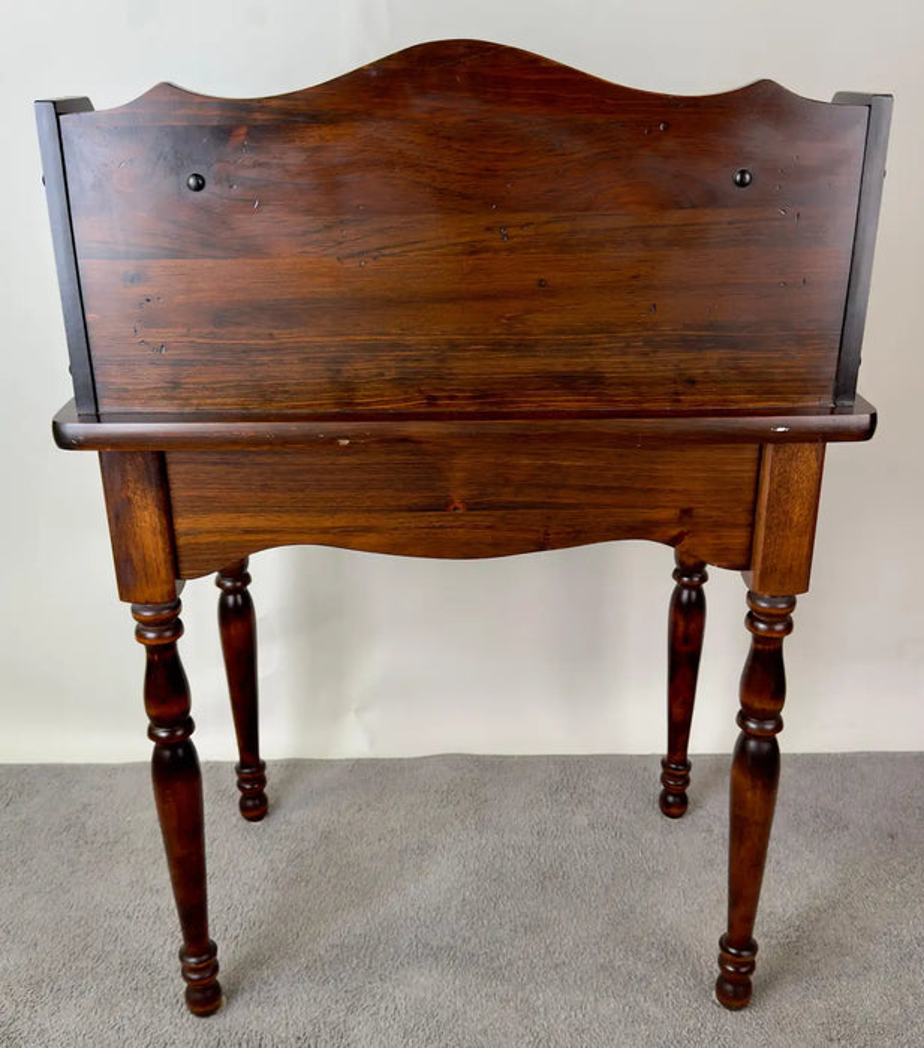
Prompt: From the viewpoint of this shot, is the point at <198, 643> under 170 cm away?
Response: No

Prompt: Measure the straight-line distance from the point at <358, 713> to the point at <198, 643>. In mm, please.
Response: 259 mm

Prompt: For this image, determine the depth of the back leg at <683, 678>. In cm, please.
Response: 224.2 cm

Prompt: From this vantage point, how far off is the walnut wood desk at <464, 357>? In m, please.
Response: 1.642 m

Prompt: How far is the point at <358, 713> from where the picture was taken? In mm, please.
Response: 2474 mm

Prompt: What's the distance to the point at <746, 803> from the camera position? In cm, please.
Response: 181.8 cm

